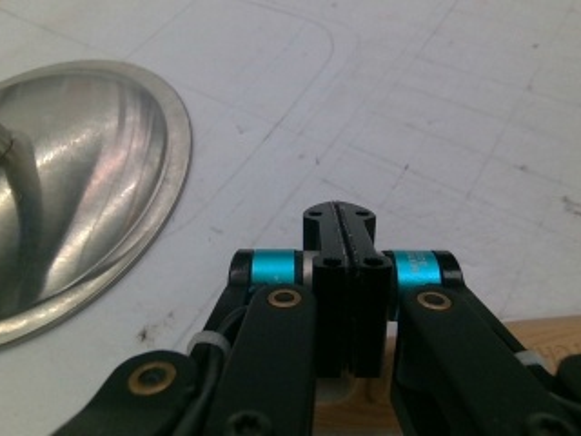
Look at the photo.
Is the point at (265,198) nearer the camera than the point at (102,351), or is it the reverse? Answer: point at (102,351)
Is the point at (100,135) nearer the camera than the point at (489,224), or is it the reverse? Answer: point at (489,224)
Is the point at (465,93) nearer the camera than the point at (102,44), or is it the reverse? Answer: point at (465,93)
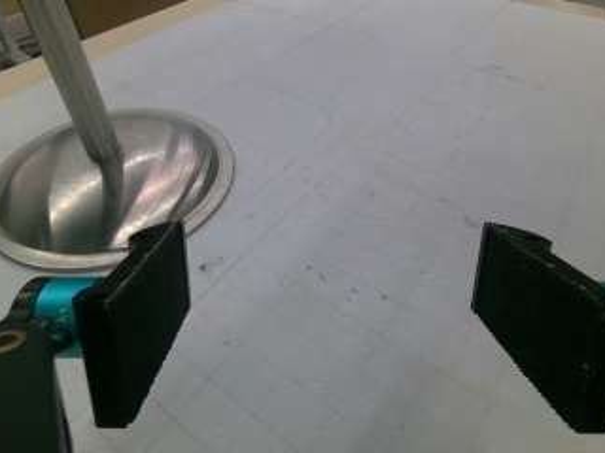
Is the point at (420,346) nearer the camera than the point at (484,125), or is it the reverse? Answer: point at (420,346)
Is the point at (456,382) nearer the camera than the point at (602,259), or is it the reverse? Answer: point at (456,382)
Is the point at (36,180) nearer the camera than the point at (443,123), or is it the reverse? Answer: point at (36,180)
